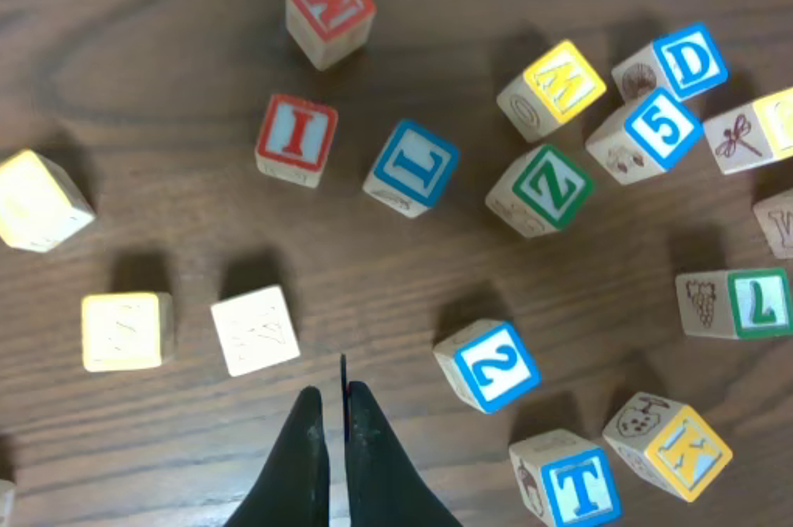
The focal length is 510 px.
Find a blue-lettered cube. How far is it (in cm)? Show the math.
Pixel: (415, 165)
Edge pixels: (392, 206), (433, 135)
Apparent size = sqrt((433 - 392)^2 + (206 - 135)^2) = 82 px
Actual size ≈ 3.6 cm
Depth = focal length * actual size / apparent size = 510 * 3.6 / 82 = 22.4 cm
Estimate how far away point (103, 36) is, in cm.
24.5
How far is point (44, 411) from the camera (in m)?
0.225
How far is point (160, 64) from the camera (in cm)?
24.5
